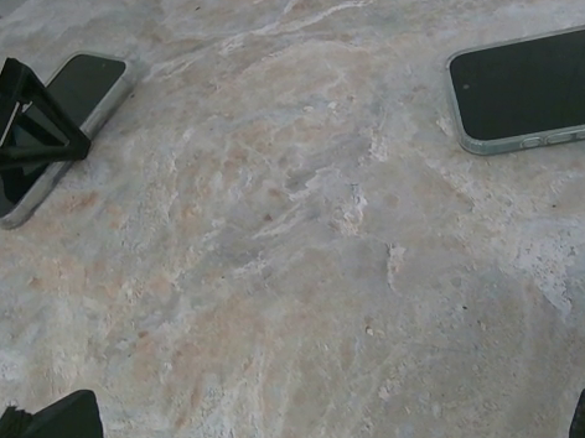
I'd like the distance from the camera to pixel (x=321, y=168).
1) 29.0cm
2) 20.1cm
1)
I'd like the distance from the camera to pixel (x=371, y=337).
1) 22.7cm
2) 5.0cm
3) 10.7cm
1)
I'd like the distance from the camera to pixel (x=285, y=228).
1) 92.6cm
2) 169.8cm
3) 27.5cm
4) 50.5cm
3)
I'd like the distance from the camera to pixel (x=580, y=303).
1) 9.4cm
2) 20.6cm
2)
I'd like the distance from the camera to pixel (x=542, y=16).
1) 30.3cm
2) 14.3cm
1)
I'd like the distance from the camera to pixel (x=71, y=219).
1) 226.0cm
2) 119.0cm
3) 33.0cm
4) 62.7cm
3)
